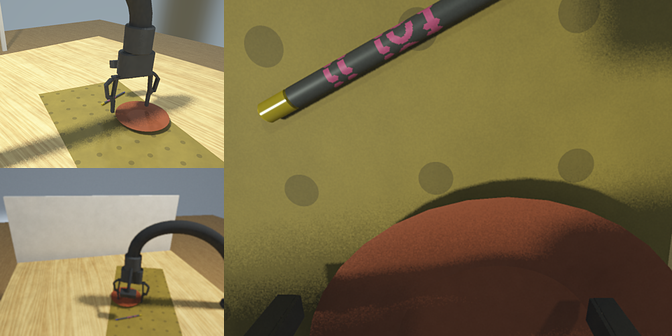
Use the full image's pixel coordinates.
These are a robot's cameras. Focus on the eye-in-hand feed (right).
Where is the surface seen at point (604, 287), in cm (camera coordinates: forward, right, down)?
(11.6, 5.7, 4.4)

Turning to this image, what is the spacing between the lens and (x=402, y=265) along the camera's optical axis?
0.113 metres

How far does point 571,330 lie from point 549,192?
6.1 cm

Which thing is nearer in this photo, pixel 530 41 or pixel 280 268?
pixel 530 41

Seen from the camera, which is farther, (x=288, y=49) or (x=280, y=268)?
(x=280, y=268)

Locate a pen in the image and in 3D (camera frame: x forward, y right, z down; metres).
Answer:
[378,49], at (0.095, -0.021, -0.036)

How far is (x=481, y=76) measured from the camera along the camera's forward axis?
0.104m

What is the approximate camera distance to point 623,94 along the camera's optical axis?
0.343 ft

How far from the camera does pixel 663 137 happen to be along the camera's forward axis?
109 millimetres

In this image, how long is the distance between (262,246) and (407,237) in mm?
63

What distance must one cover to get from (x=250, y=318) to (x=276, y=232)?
0.046 m

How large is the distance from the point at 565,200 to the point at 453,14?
0.075 metres

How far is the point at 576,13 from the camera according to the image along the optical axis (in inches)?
3.84

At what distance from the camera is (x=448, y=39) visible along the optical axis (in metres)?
0.101

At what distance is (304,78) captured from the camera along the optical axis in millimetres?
100

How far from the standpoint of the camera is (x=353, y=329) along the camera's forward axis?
0.402ft

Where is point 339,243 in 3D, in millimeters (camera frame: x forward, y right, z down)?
(124, -42, 30)
